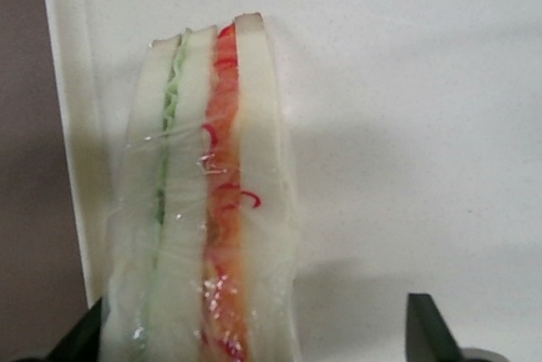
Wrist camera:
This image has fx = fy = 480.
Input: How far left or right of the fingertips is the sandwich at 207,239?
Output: left: 15 millimetres
